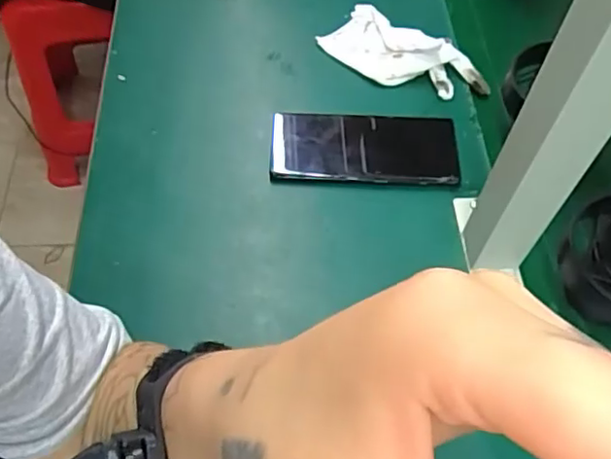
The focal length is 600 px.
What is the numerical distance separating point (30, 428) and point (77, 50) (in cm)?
129.1

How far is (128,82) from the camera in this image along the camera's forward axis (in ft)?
1.83

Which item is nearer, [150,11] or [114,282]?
[114,282]

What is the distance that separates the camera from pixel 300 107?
54.6 cm

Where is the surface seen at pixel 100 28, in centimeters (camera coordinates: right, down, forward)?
(-34.7, -34.0, 101.8)

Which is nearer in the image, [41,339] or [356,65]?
[41,339]

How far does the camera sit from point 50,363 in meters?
0.29

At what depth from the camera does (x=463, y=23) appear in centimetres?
70.0

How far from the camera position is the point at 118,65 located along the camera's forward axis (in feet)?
1.86

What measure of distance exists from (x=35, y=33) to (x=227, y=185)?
2.372ft

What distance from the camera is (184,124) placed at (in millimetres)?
538

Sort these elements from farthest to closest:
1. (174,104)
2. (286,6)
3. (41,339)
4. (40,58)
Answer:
(40,58) > (286,6) > (174,104) > (41,339)

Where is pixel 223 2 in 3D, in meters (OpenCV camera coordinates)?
(-0.085, -0.237, 0.628)

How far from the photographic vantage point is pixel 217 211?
490 mm

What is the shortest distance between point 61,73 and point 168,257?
117.2 cm

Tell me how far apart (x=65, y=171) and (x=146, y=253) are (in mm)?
937

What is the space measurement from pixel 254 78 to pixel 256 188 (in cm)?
12.3

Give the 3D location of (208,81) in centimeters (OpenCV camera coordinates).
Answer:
(-9.1, -13.9, 56.3)

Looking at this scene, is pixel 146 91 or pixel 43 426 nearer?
pixel 43 426

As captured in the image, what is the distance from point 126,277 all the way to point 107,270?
1.5 cm

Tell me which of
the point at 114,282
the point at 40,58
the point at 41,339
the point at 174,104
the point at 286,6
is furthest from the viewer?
the point at 40,58

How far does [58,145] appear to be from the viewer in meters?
1.24

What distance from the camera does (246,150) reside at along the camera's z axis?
0.53 meters
